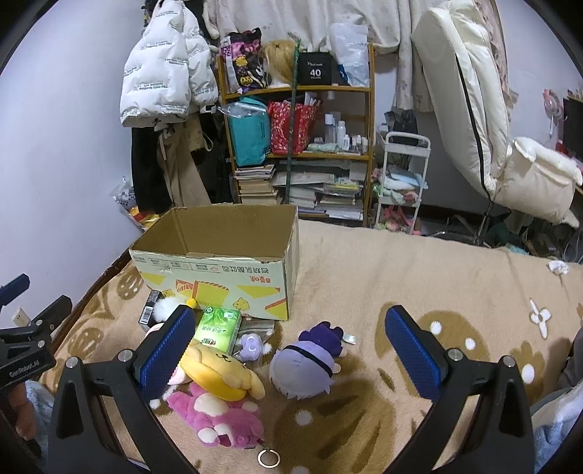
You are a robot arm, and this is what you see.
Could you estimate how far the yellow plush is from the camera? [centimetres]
19.1 cm
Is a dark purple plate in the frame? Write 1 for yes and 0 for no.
0
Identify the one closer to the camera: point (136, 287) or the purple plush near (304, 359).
the purple plush near (304, 359)
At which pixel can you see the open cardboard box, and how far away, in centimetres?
(218, 270), 26.4 cm
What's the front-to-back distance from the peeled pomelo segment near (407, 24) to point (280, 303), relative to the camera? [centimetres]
no peeled pomelo segment in view
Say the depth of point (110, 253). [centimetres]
96.4 cm
